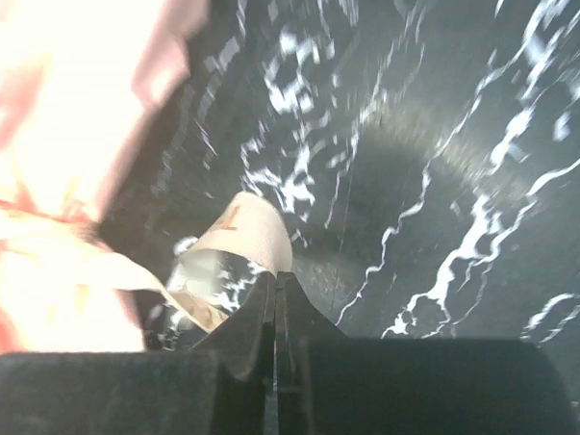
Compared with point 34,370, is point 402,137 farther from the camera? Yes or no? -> yes
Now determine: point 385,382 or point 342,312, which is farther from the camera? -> point 342,312
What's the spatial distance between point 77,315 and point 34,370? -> approximately 244 millimetres
